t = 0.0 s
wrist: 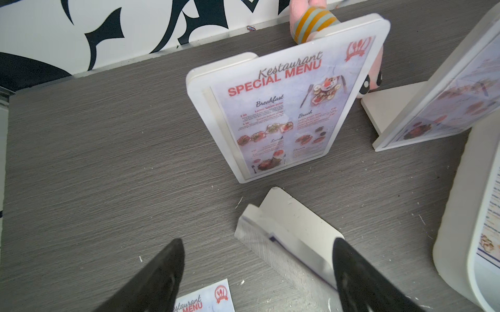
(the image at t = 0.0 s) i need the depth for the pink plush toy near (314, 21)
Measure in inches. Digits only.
12.4

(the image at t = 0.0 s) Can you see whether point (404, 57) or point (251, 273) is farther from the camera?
point (404, 57)

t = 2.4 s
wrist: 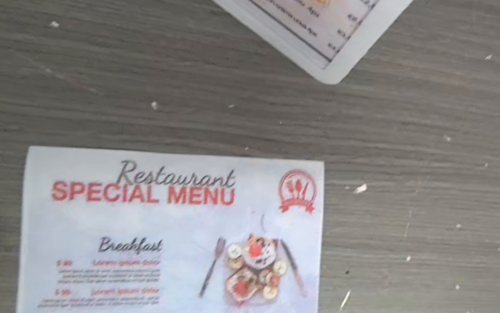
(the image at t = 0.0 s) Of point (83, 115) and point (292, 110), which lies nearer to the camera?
point (292, 110)

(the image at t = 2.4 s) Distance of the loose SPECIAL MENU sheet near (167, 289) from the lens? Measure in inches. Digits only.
8.4

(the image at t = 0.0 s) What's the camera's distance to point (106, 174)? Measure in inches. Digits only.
13.1

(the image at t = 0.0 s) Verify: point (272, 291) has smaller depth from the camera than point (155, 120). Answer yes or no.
yes

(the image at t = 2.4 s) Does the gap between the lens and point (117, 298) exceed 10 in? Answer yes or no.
no

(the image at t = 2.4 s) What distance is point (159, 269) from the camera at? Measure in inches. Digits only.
8.4

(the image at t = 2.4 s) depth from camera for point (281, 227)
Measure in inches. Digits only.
8.5

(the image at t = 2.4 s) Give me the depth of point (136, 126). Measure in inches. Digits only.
8.6

